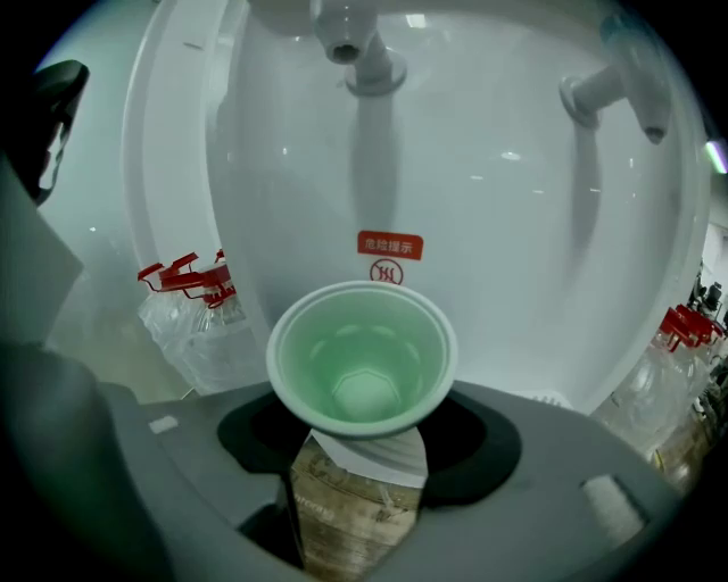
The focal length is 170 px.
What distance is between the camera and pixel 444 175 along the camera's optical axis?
6.9 cm

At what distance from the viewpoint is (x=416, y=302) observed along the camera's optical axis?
7.7 centimetres

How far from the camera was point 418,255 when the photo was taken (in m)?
0.09

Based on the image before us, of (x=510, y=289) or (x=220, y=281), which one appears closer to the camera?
(x=510, y=289)

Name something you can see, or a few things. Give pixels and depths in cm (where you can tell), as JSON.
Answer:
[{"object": "white drip grille", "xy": [547, 399]}, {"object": "water dispenser", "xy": [489, 216]}, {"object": "pale green cup", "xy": [361, 362], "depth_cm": 9.6}]

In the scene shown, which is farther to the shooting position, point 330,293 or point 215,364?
point 215,364

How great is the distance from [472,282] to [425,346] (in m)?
0.04

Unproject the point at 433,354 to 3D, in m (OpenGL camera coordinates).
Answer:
(0.031, -0.028, -0.070)

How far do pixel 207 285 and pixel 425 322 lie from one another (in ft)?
1.08

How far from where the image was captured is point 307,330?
0.268ft

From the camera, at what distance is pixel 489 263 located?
0.08 m

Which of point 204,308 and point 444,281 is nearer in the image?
point 444,281

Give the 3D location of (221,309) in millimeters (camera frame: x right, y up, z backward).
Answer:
(-250, -34, -250)

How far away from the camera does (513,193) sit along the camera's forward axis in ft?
0.20

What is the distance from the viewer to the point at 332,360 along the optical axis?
9.4 cm

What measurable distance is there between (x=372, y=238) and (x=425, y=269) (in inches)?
1.32

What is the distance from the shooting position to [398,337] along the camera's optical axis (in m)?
0.09

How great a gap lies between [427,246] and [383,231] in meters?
0.02
